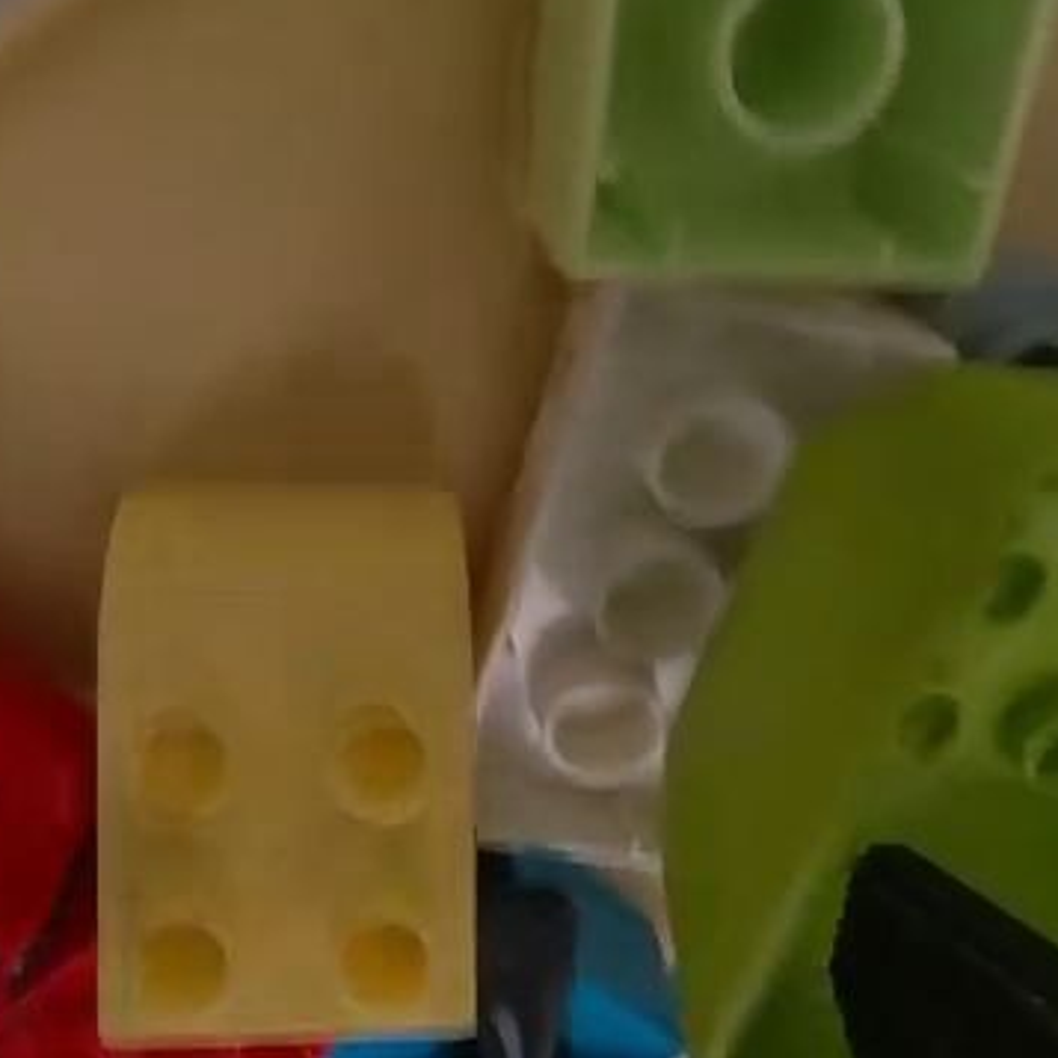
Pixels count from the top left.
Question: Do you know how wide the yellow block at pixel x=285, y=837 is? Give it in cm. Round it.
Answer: From the image, the width of the yellow block at pixel x=285, y=837 is estimated at 3 centimeters.

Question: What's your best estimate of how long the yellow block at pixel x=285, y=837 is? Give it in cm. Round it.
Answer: A ruler laid along the yellow block at pixel x=285, y=837 would read about 5 centimeters.

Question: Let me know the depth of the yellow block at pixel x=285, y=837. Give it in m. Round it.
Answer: Seen from the camera, the yellow block at pixel x=285, y=837 lies at a depth of 0.10 meters.

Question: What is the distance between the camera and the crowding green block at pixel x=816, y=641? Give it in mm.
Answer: The estimated depth of the crowding green block at pixel x=816, y=641 from the camera is 100 millimeters.

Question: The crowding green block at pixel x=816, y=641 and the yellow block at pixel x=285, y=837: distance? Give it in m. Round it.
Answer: Between the crowding green block at pixel x=816, y=641 and the yellow block at pixel x=285, y=837, the distance is 0.05 meters.

